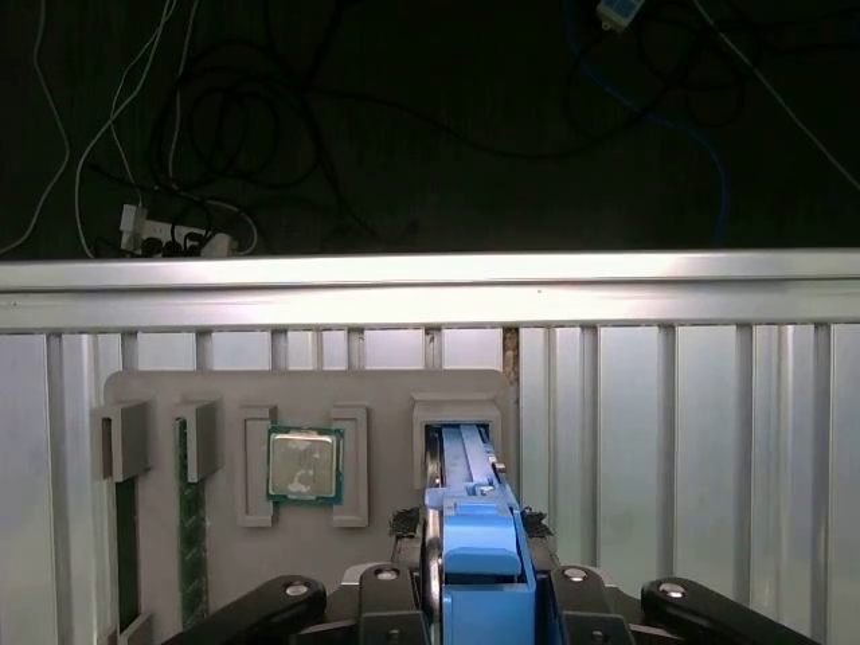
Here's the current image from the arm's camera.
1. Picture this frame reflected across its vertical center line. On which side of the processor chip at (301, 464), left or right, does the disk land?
left
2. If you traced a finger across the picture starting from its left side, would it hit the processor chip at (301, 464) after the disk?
no
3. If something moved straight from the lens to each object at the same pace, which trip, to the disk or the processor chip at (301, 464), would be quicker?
the disk
